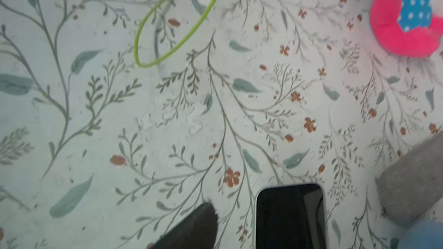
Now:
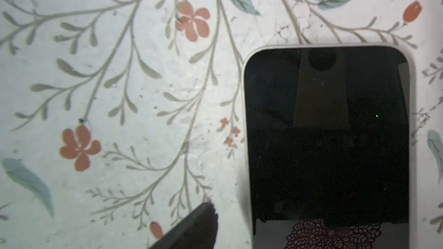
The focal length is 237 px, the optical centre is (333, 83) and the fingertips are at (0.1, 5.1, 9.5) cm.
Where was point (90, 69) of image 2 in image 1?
[174, 206]
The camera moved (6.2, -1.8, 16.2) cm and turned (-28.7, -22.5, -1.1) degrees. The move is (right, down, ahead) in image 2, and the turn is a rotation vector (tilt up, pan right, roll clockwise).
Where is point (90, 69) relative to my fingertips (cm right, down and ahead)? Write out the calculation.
In image 1: (174, 206)
Lens distortion: small
With the camera's turn undone = (174, 206) rotated by (28.7, 22.5, 1.1) degrees = (295, 68)
Disparity in x = 295 - 90 = 205 px
Pixels from centre = 295 - 333 = -38 px
Depth = (focal length * move right - pixels from centre * move ahead) / disparity = (237 * 6.2 - (-38) * 16.2) / 205 = (1469.4 - (-615.6)) / 205 = 2085 / 205 = 10.2 cm
Right of the camera = (x - centre x) * depth / focal length = (90 - 333) * 10.2 / 237 = -10.5 cm
Down from the camera = (y - centre y) * depth / focal length = (69 - 83) * 10.2 / 237 = -0.6 cm
Offset = (right, down, depth) - fingertips = (-10.5, -0.6, 10.2) - (0.1, 5.1, 9.5) = (-10.6, -5.7, 0.7) cm
Would closing now pinch that exact spot? no
